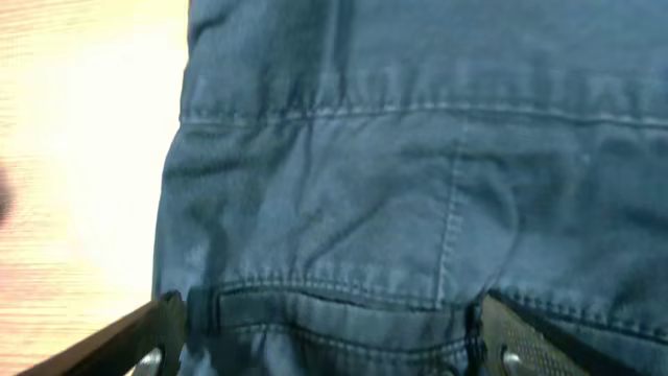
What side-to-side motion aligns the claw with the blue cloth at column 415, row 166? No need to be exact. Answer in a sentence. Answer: It's 1 in to the right.
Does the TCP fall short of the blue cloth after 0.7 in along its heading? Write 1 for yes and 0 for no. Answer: 1
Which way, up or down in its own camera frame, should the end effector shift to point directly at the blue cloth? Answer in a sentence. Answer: Go up to aim at the blue cloth.
